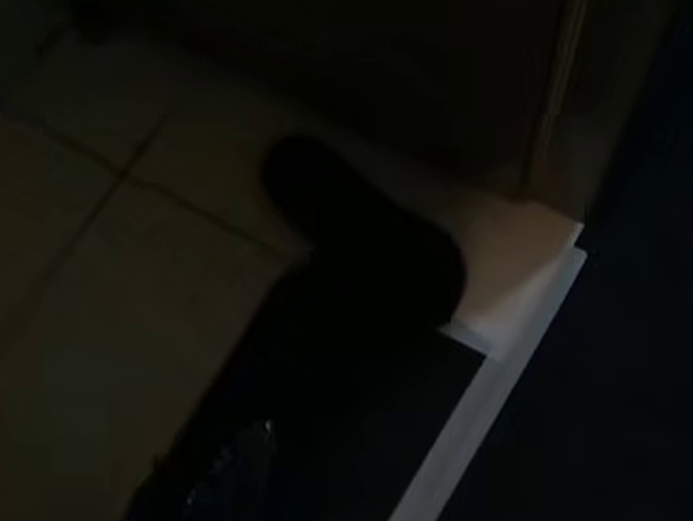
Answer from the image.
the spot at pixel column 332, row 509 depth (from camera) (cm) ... 64
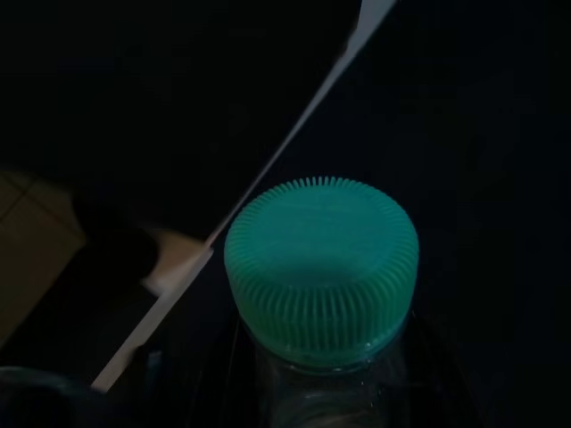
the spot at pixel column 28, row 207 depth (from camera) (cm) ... 67
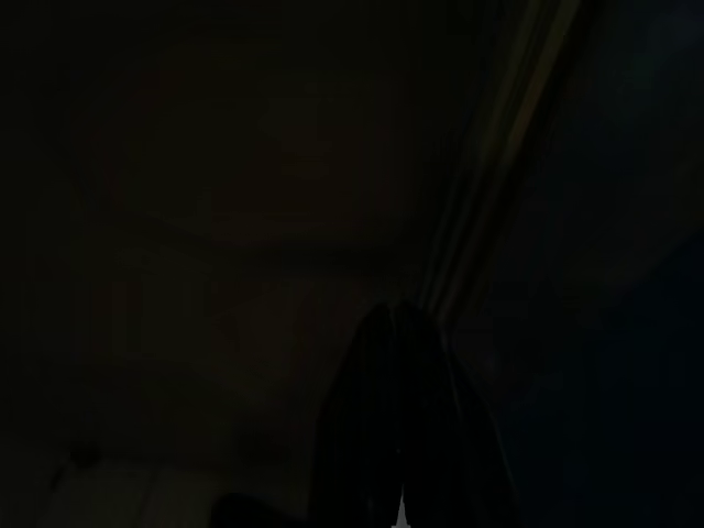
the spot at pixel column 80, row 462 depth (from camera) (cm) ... 62
